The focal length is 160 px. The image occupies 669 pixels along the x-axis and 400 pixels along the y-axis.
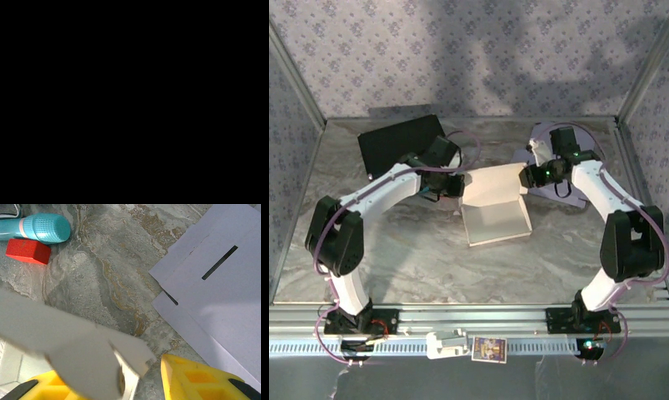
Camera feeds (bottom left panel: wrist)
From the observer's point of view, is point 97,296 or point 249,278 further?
point 97,296

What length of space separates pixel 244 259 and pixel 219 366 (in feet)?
0.408

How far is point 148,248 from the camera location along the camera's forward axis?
0.230m

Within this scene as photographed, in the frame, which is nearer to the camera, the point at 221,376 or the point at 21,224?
the point at 221,376

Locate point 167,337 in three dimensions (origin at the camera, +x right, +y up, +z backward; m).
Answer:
(0.047, -0.046, -0.208)

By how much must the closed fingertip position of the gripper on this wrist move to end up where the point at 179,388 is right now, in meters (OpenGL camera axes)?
(0.018, 0.001, 0.031)

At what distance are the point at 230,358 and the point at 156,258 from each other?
153 millimetres

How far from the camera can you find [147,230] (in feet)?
0.767

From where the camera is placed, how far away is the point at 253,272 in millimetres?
170

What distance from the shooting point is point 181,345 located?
20.3cm

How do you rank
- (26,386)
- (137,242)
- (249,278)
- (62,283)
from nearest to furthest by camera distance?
(26,386)
(249,278)
(137,242)
(62,283)

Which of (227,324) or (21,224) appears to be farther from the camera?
(21,224)

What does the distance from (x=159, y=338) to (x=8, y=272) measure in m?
0.297

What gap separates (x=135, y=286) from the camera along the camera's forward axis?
0.746 ft

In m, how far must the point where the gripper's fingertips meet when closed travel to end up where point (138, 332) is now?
0.125

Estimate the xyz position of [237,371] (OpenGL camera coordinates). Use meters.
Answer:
(0.118, -0.077, -0.175)

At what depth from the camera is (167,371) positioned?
7.8 centimetres

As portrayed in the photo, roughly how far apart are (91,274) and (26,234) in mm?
121

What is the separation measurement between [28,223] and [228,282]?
286 millimetres

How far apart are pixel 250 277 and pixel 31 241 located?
304mm

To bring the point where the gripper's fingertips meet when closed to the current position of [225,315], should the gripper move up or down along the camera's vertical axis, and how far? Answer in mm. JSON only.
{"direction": "up", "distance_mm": 21}

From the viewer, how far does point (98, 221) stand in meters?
0.257

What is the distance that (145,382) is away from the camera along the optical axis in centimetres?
20.8

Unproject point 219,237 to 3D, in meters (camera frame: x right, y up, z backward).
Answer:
(0.104, 0.076, -0.185)

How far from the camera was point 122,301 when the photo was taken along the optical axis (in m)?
0.230

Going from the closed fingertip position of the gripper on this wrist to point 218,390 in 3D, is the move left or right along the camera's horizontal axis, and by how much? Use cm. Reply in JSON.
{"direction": "right", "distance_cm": 3.1}

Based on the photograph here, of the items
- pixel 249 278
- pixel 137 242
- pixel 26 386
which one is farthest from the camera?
pixel 137 242
